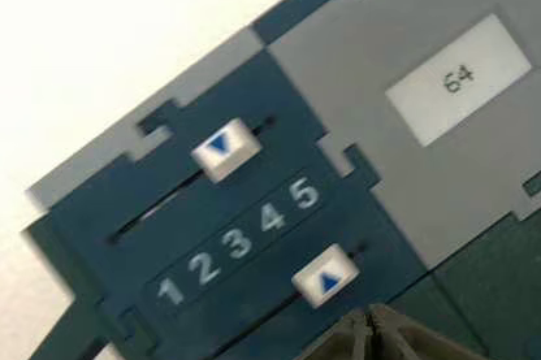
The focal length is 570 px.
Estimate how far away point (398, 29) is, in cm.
20.4
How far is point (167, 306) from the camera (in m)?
0.206
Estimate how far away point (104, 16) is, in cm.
28.4
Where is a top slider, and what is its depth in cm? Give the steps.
Location: (228, 150)
Edge pixels: (203, 168), (250, 131)
Size in the image = sqrt((250 - 203)^2 + (168 - 131)^2) = 60 px
True size ≈ 2.0 cm
Distance from the camera = focal length * true size / size in the image = 570 * 2.0 / 60 = 19.0 cm
